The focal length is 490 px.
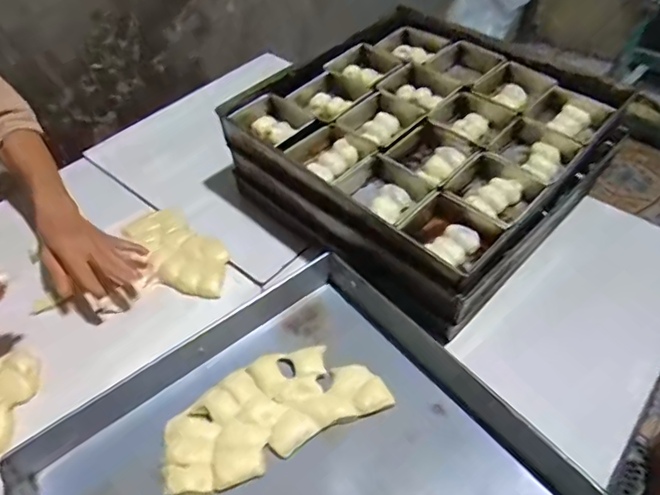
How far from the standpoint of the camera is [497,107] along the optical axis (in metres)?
0.769

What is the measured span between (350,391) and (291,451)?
0.324ft

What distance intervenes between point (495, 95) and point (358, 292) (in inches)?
17.85

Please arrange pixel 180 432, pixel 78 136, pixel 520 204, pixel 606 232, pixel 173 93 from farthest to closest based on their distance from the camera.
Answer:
pixel 173 93
pixel 78 136
pixel 606 232
pixel 520 204
pixel 180 432

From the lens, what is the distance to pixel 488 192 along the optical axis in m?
0.672

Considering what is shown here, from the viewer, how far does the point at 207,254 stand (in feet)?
2.487

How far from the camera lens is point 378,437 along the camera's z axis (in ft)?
1.874

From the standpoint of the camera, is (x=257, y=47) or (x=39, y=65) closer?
(x=39, y=65)

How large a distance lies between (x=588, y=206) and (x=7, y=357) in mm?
922

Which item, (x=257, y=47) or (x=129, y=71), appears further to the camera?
(x=257, y=47)

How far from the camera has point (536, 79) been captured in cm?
84.6

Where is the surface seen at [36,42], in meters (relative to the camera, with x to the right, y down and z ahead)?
(-0.674, -0.470, 1.162)

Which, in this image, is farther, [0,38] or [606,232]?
[0,38]

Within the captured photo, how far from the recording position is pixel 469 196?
66.1 centimetres

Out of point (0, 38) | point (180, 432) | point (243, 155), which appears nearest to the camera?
point (180, 432)

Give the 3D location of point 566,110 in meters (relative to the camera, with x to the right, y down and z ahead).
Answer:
(0.380, -0.221, 0.780)

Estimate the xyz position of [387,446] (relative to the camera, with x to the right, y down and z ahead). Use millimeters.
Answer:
(68, 233, 566)

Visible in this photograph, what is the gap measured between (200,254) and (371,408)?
353 millimetres

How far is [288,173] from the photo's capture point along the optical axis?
0.713 meters

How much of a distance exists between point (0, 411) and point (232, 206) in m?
0.433

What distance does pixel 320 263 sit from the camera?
0.708 m

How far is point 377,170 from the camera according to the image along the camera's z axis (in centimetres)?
71.5

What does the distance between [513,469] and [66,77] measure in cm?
129.2
